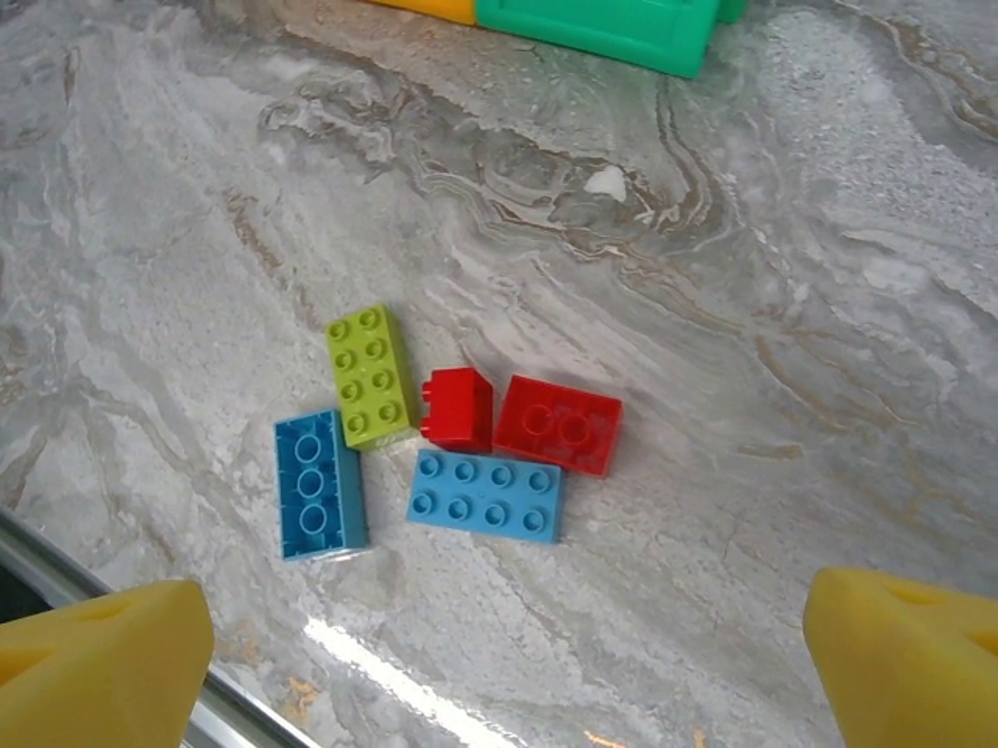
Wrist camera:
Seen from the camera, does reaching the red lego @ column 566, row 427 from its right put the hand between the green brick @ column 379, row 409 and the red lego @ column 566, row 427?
no

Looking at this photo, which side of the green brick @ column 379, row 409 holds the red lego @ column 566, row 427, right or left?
right

